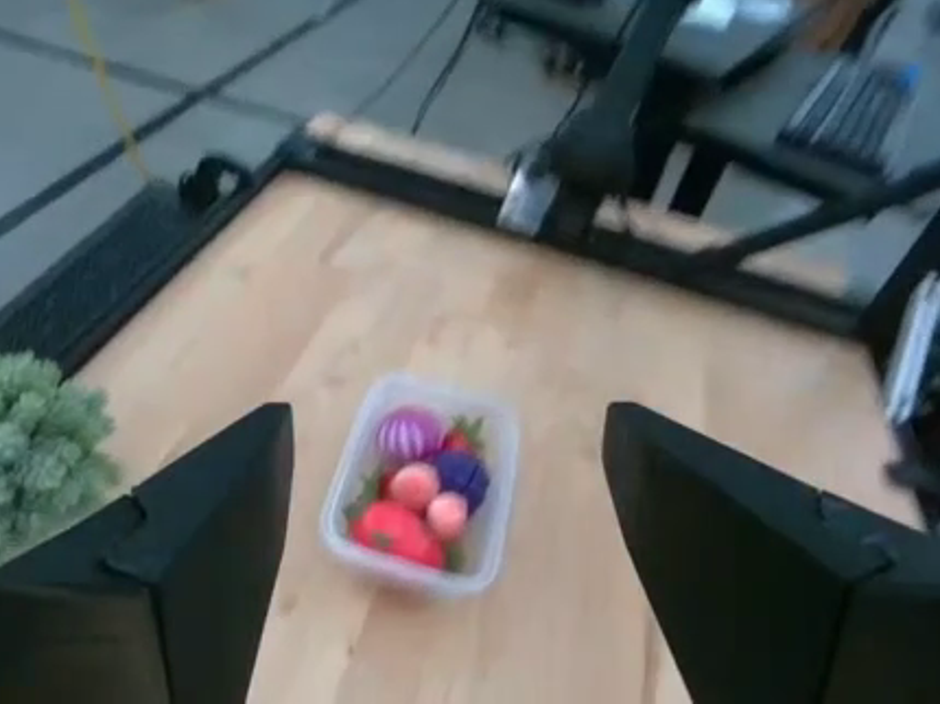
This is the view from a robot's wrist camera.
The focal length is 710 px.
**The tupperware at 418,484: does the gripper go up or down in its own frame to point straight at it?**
Down

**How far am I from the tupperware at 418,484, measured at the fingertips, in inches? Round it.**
Approximately 16 inches

